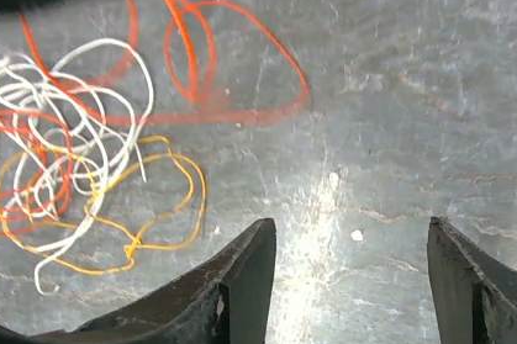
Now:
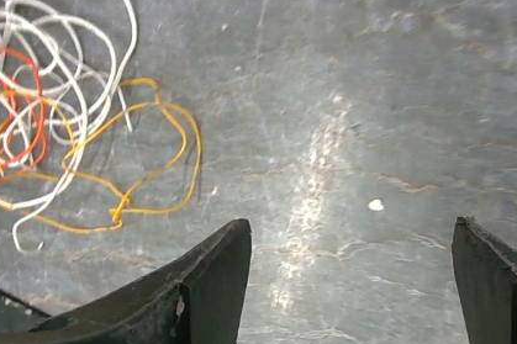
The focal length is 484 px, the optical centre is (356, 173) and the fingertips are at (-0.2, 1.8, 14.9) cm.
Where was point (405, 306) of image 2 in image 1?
[385, 325]
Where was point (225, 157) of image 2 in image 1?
[226, 200]
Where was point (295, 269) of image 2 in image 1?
[287, 296]
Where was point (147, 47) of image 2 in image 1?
[161, 110]
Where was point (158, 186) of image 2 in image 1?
[166, 229]
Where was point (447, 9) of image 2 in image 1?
[409, 71]
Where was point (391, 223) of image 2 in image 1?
[371, 251]
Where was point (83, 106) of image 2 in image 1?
[105, 160]
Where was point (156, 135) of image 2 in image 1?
[166, 183]
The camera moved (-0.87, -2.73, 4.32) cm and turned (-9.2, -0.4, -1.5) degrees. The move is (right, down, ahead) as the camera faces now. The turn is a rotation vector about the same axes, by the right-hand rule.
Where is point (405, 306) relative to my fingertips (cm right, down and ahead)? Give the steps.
In image 1: (385, 325)
Lens distortion: small
Without the rotation = (385, 325) rotated by (9.2, 0.4, 1.5) degrees = (384, 244)
Disparity in y = 244 - 306 = -62 px
Pixels from centre = 244 - 173 = 71 px
Depth = (focal length × move down - pixels from centre × move ahead) / disparity = (484 × (-2.73) - 71 × 4.32) / (-62) = (-1321.32 - 306.72) / (-62) = -1628.04 / (-62) = 26.3 cm
Right of the camera = (x - centre x) × depth / focal length = (405 - 356) × 26.3 / 484 = 2.7 cm
Down from the camera = (y - centre y) × depth / focal length = (306 - 173) × 26.3 / 484 = 7.2 cm
From the fingertips = (right, down, depth) - fingertips = (2.7, 7.2, 26.3) - (-0.2, 1.8, 14.9) = (2.9, 5.4, 11.4) cm
Is that point where the fingertips would close? no
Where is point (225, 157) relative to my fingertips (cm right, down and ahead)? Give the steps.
In image 1: (226, 200)
Lens distortion: small
Without the rotation = (226, 200) rotated by (9.2, 0.4, 1.5) degrees = (229, 119)
Disparity in y = 119 - 157 = -38 px
Pixels from centre = 119 - 173 = -54 px
Depth = (focal length × move down - pixels from centre × move ahead) / disparity = (484 × (-2.73) - (-54) × 4.32) / (-38) = (-1321.32 - (-233.28)) / (-38) = -1088.04 / (-38) = 28.6 cm
Right of the camera = (x - centre x) × depth / focal length = (225 - 356) × 28.6 / 484 = -7.7 cm
Down from the camera = (y - centre y) × depth / focal length = (157 - 173) × 28.6 / 484 = -0.9 cm
From the fingertips = (right, down, depth) - fingertips = (-7.7, -0.9, 28.6) - (-0.2, 1.8, 14.9) = (-7.5, -2.7, 13.7) cm
Is that point where the fingertips would close? no
